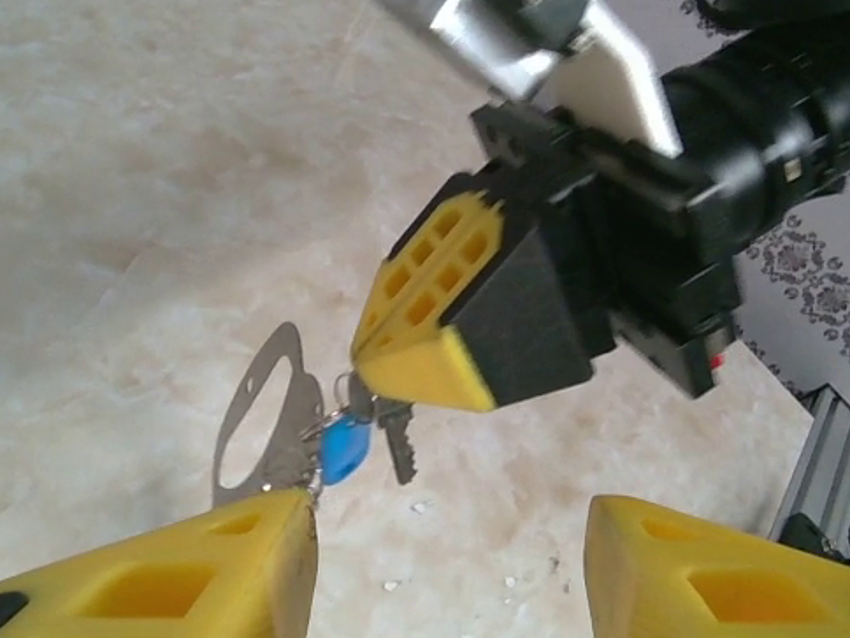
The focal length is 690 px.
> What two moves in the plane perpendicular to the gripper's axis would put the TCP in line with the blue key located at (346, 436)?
To center the blue key located at (346, 436) on the tool axis, the gripper moves 3.4 centimetres to the left and 7.4 centimetres down.
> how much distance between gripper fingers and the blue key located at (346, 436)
The fingertips are 13.6 centimetres from the blue key located at (346, 436).
